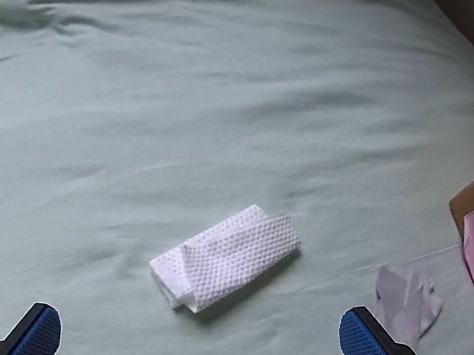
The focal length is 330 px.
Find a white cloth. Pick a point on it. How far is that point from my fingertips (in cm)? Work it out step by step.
Where the fingertips would meet: at (199, 307), depth ≈ 13.1 cm
White cloth: at (229, 254), depth ≈ 25.6 cm
Forward = object depth - fingertip depth = 25.6 - 13.1 = 12.5 cm
Right of the fingertips ≈ 2.3 cm
Down from the fingertips ≈ -0.9 cm
Distance = sqrt(forward^2 + right^2 + down^2) = sqrt(12.5^2 + 2.3^2 + (-0.9)^2) = 12.7 cm
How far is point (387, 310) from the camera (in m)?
0.266
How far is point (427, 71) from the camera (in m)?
0.394
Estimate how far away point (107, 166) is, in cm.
29.2
